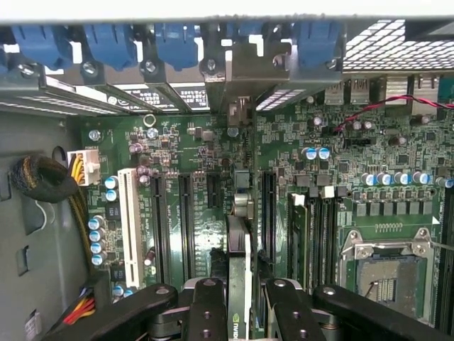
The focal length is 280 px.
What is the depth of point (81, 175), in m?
0.179
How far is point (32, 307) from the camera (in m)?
0.156
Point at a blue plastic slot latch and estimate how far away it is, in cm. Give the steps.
Position in the image: (174, 42)
Opposite edges: (156, 47), (197, 45)
Apparent span = sqrt((197 - 156)^2 + (47 - 45)^2) = 41 px
Actual span: about 1.2 cm
Depth = focal length * actual span / apparent span = 280 * 1.2 / 41 = 8.2 cm
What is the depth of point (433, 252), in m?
0.220
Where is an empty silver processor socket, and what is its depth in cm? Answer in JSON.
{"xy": [386, 273], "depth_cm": 22.0}
